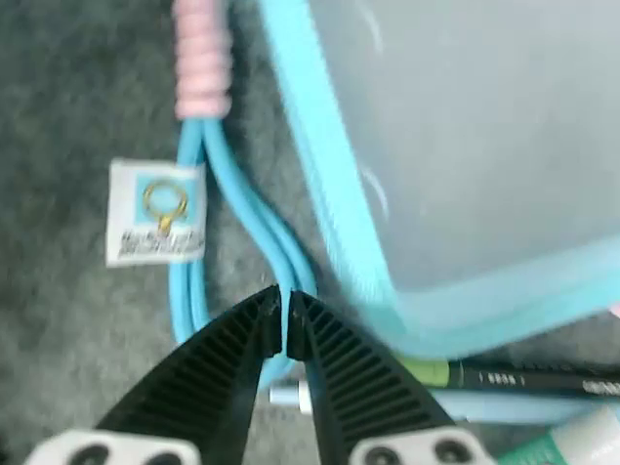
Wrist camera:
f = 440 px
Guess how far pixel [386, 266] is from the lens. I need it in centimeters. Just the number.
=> 14.8
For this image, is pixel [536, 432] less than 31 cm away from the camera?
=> Yep
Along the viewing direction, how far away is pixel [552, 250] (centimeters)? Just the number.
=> 14.8
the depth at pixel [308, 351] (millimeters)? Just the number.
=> 109
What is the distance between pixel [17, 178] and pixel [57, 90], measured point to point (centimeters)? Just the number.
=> 3.0
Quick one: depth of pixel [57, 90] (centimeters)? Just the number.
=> 13.1
